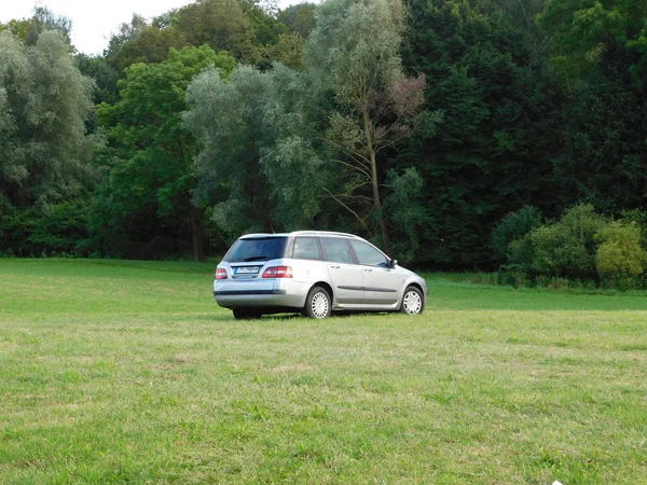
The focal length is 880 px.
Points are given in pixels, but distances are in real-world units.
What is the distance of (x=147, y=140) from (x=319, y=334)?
183 ft

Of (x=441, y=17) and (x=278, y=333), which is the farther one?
(x=441, y=17)

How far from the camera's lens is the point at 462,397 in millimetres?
7340

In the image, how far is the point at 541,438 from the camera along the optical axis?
5.99 metres

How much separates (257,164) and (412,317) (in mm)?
34430

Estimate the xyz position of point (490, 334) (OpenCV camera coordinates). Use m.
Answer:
(2.47, 1.37, 13.05)

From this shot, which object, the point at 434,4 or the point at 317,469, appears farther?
the point at 434,4

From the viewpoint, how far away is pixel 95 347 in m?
11.0

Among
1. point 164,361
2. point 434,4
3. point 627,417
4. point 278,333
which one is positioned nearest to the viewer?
point 627,417

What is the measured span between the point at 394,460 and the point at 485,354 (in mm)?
5145

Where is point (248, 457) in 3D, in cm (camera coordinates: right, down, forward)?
(-48, 139, 570)

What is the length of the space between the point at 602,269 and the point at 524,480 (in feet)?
109

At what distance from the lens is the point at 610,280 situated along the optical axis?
122 ft

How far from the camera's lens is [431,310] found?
23.1m

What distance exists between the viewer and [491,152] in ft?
168

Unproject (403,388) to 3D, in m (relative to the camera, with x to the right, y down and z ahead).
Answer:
(0.71, 1.29, 7.79)

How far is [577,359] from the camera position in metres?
9.83

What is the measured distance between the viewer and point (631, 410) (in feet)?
22.3

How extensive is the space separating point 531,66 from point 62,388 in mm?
47396

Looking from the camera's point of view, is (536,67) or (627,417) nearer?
(627,417)

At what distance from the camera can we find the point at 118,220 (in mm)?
63875

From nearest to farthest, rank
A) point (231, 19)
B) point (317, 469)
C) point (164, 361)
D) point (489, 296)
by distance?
point (317, 469) → point (164, 361) → point (489, 296) → point (231, 19)

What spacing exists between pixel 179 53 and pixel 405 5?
773 inches
